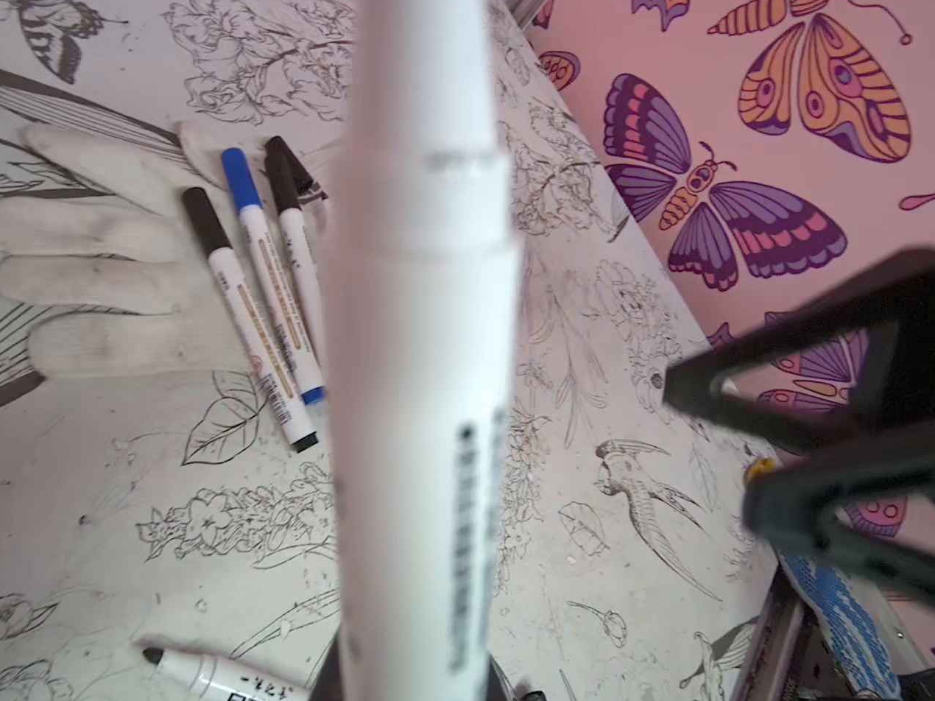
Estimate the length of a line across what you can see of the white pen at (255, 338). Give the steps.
True size ≈ 13.6 cm
Opposite edges: (189, 189), (305, 448)
Size in pixels = √((305 − 189)² + (448 − 189)²) = 284 px
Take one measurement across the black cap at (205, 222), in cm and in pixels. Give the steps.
True size ≈ 3.3 cm
Opposite edges: (189, 189), (218, 249)
Size in pixels = √((218 − 189)² + (249 − 189)²) = 67 px
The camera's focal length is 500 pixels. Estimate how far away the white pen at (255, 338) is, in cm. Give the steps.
Distance = focal length × true size ÷ size in pixels = 500 × 13.6 ÷ 284 = 23.9 cm
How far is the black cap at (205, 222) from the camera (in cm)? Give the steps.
Distance = focal length × true size ÷ size in pixels = 500 × 3.3 ÷ 67 = 24.6 cm
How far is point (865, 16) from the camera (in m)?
0.484
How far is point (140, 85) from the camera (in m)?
0.286
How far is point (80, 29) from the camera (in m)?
0.278
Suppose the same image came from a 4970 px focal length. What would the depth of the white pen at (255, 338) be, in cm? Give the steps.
Distance = focal length × true size ÷ size in pixels = 4970 × 13.6 ÷ 284 = 238.0 cm
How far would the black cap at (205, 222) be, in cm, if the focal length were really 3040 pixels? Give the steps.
Distance = focal length × true size ÷ size in pixels = 3040 × 3.3 ÷ 67 = 149.7 cm
